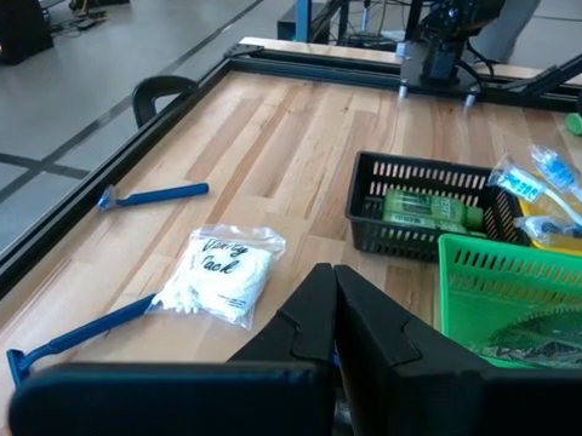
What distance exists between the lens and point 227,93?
0.650 metres

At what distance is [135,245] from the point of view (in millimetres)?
389

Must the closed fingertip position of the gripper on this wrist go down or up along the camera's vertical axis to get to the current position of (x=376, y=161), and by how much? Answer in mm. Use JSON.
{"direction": "up", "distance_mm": 81}

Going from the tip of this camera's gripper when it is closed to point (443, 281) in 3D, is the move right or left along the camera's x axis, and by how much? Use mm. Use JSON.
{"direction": "right", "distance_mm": 100}

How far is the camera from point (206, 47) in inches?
129.79

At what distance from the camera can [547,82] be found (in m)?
0.601

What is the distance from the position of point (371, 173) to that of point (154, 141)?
29.4 cm

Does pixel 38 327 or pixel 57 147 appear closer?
pixel 38 327

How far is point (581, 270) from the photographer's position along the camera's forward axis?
0.307m

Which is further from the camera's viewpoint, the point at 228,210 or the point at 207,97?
the point at 207,97

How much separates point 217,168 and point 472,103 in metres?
0.421

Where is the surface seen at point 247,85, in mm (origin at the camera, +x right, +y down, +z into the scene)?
(-74, -228, 675)

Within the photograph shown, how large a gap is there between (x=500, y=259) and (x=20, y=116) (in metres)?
2.806

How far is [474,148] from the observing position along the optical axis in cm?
53.3

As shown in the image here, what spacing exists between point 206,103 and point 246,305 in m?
0.409

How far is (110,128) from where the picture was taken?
2266 millimetres

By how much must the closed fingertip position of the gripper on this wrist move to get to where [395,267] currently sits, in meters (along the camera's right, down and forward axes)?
(0.088, 0.027, 0.262)

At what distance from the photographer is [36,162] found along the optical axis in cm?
200.1

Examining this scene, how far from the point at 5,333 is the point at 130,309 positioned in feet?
0.325

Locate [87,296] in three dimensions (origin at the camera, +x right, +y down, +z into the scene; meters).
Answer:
(-0.177, 0.068, 0.342)

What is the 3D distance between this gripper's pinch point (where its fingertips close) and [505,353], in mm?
248

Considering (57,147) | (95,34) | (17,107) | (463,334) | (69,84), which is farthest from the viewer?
(95,34)

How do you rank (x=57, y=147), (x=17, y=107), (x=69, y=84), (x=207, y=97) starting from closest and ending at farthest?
(x=207, y=97) < (x=57, y=147) < (x=17, y=107) < (x=69, y=84)

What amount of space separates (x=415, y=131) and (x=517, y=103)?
0.677 feet

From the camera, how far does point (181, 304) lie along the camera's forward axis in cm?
32.0

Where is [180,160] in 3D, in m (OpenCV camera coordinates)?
(-0.141, -0.073, 0.503)
